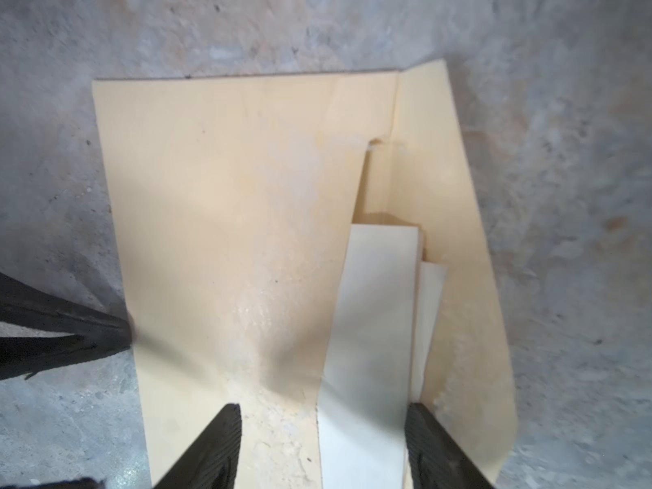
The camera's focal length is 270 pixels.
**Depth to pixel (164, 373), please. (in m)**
0.125

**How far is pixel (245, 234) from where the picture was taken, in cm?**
10.2

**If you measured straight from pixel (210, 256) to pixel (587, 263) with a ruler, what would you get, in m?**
0.127

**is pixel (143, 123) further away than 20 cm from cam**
No.

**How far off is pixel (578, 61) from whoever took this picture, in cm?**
7.8

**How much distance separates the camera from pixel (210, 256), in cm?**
10.7

